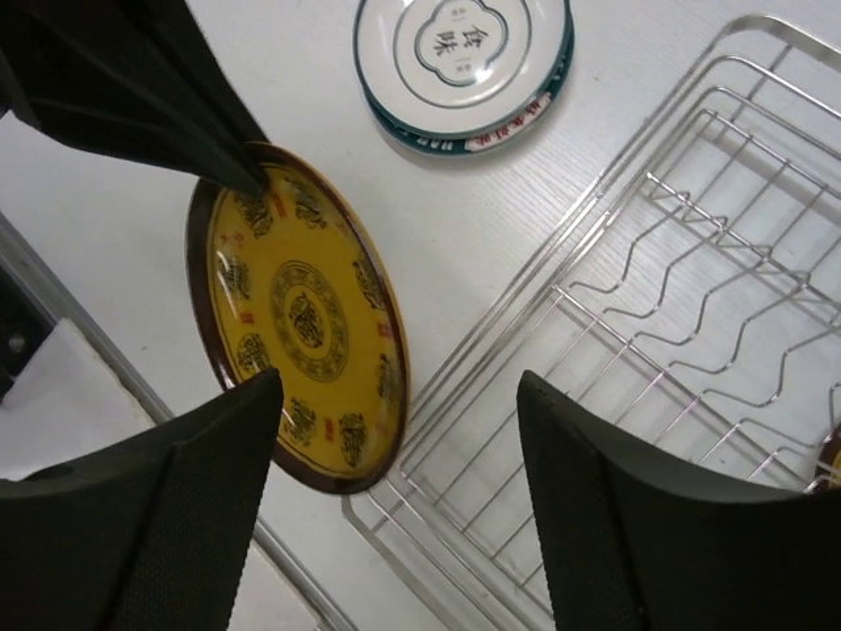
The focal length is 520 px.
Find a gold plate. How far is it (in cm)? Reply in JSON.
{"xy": [291, 289], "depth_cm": 22.6}
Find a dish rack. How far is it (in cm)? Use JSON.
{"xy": [678, 301], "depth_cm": 39.6}
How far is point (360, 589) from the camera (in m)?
0.450
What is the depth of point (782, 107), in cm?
38.3
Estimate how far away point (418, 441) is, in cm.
44.3
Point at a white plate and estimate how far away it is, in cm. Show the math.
Pixel: (448, 69)
Edge pixels: (358, 69), (553, 69)
Size in pixels = 553 - 358 = 195 px
Actual size ≈ 16.5 cm
Distance from the camera = focal length · actual size / size in pixels = 520 · 16.5 / 195 = 44.0 cm
